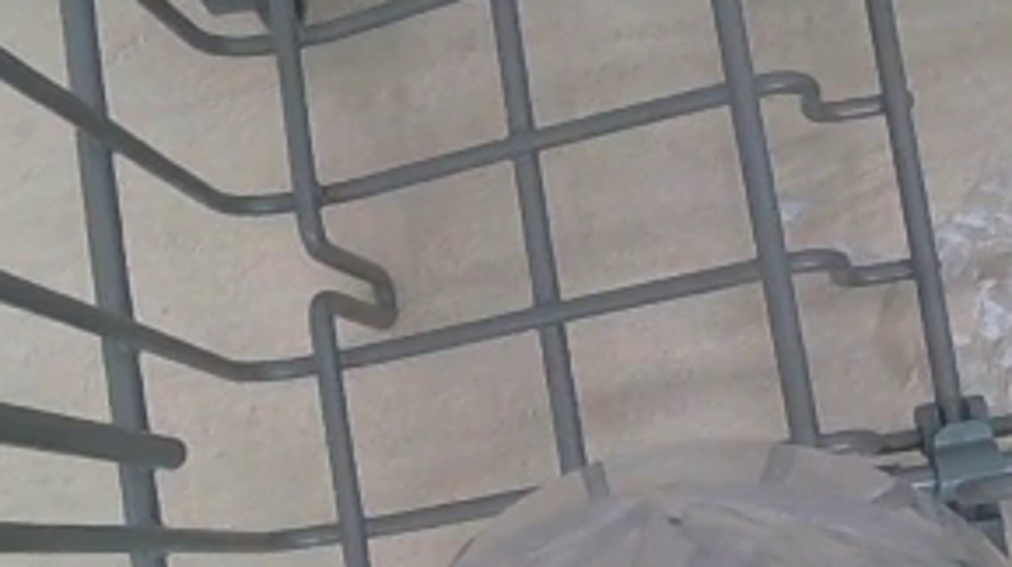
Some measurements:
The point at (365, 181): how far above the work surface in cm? Approximately 0.0cm
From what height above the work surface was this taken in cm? Approximately 26.6cm
